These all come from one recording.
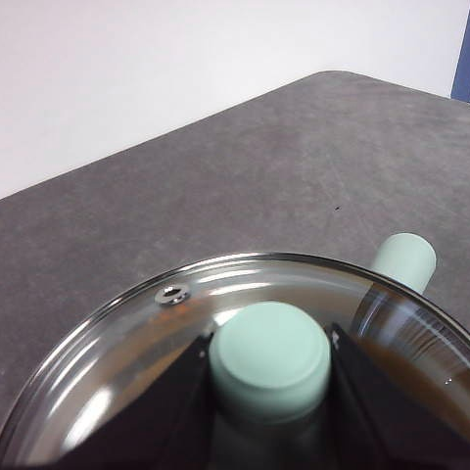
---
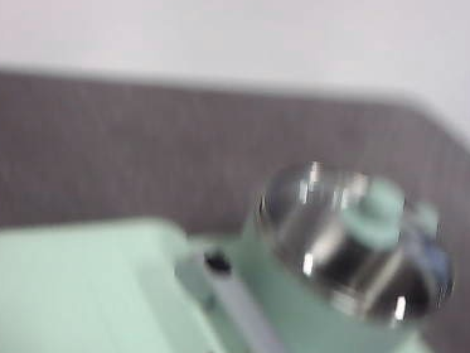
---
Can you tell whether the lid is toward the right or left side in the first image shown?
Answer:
left
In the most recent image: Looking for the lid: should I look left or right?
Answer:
right
